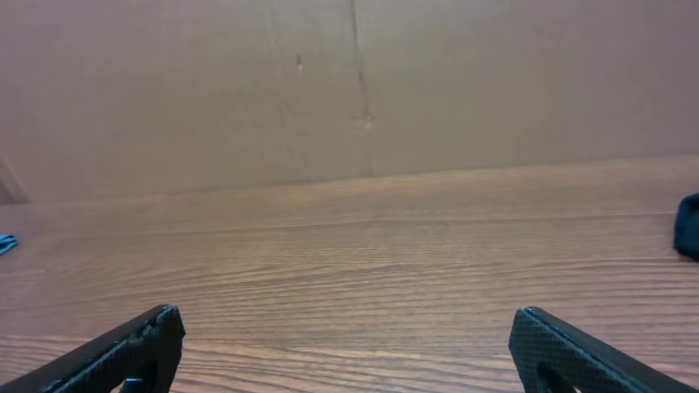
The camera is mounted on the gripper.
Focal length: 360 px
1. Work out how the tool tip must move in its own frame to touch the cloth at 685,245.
right: 32.3 centimetres; down: 11.2 centimetres; forward: 21.7 centimetres
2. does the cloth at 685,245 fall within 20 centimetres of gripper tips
no
